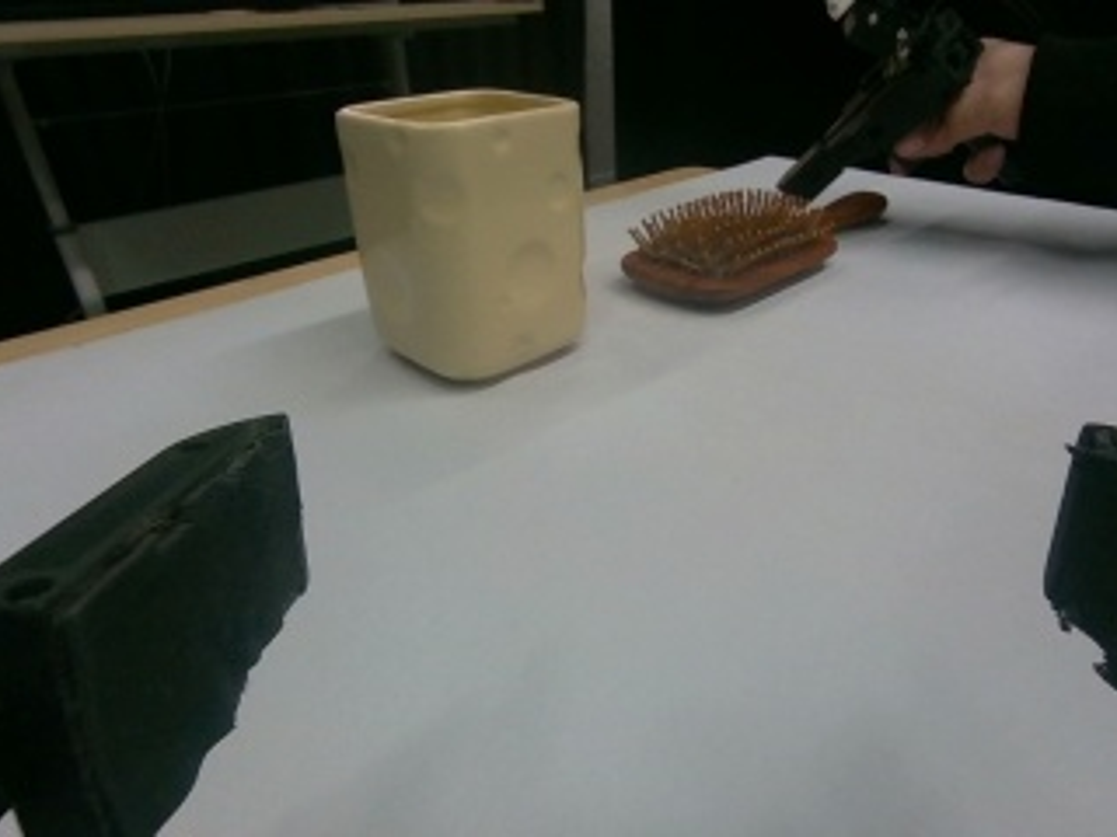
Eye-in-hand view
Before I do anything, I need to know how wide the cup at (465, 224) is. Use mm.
Around 100 mm across.

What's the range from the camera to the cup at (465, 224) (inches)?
Maybe 11.6 in.

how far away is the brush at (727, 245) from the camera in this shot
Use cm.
Approximately 42.4 cm.

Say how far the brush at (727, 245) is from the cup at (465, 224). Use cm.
Close to 17.9 cm.

